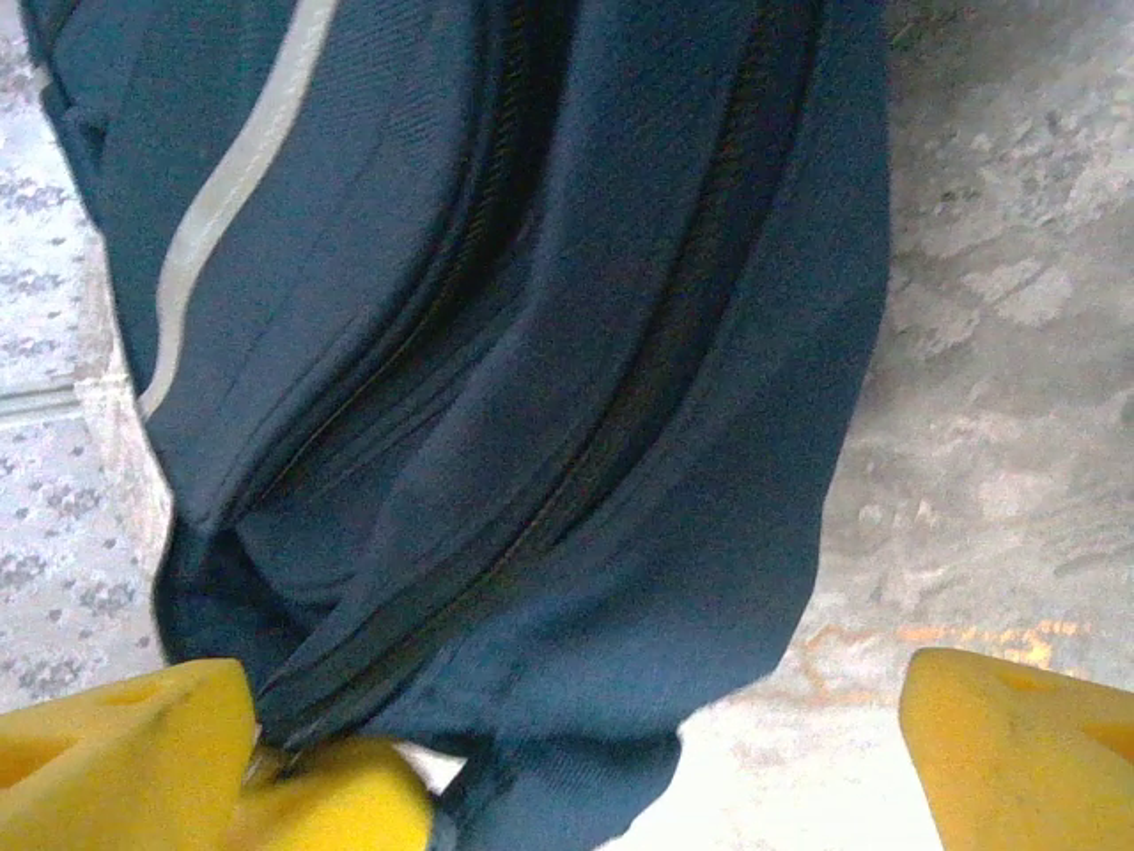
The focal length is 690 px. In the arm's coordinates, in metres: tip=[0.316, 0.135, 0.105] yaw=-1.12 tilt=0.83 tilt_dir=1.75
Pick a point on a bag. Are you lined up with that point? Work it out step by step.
Bag: at (573, 486)
Where the gripper would land if lowered vertically: (654, 642)
Error right in the picture ≈ -0.003 m
Error up in the picture ≈ 0.027 m
Picture right, in the arm's axes = (cos(yaw), sin(yaw)) = (cos(-1.12), sin(-1.12)) = (0.436, -0.900)
Picture up, in the arm's axes = (-sin(yaw), cos(yaw)) = (0.900, 0.436)
Move = error right * picture right + error up * picture up = -0.003 * (0.436, -0.900) + 0.027 * (0.900, 0.436) = (0.023, 0.014) m
Goal = tip + move = (0.316, 0.135) + (0.023, 0.014) = (0.339, 0.149) m
Distance to move = sqrt(0.023^2 + 0.014^2) = 0.027 m
Lined up (within 0.02 m)? 0.027 >= 0.02, so no
